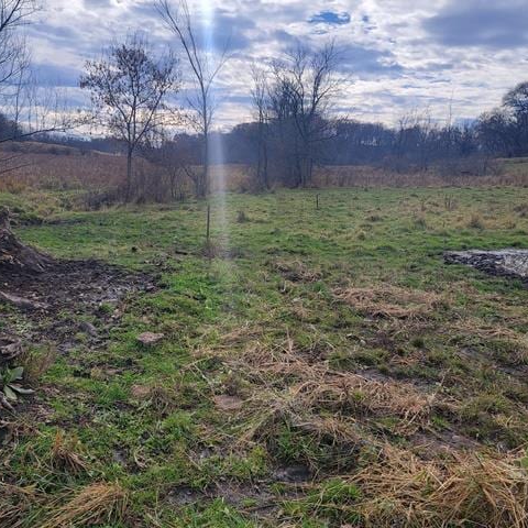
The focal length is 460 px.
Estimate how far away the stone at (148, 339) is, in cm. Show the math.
Opposite edges: (136, 336), (162, 339)
Real size ≈ 25.9 cm
Size in the image = √((162 − 136)² + (339 − 336)²) = 26 px
Depth = focal length × real size ÷ size in the image = 460 × 25.9 ÷ 26 = 458.2 cm
